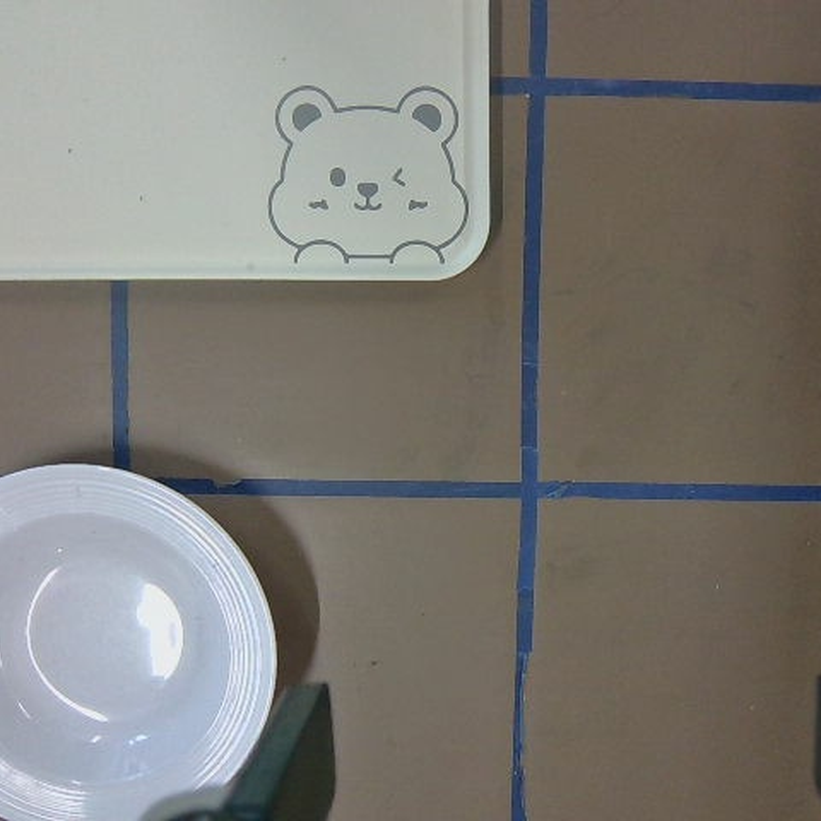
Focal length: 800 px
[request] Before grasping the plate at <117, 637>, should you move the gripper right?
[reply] no
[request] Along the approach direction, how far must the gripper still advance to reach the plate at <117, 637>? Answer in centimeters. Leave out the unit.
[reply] 31.0
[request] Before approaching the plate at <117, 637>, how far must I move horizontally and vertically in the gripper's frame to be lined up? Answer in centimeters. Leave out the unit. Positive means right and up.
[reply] -25.1, -11.5
